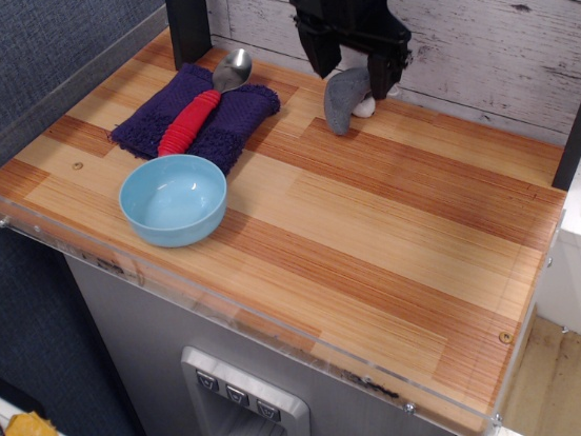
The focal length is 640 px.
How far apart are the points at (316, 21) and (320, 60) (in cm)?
3.3
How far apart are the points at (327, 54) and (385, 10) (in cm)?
7.2
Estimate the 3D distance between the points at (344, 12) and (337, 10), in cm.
0.6
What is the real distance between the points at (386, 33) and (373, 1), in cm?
2.7
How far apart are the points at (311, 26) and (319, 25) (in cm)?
0.6
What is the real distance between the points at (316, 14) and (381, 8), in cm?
4.7
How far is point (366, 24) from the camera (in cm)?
44.5
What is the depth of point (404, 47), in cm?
43.9
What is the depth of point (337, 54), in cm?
51.9
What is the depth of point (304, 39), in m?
0.485
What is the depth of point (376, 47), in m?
0.456
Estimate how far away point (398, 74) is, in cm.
48.6
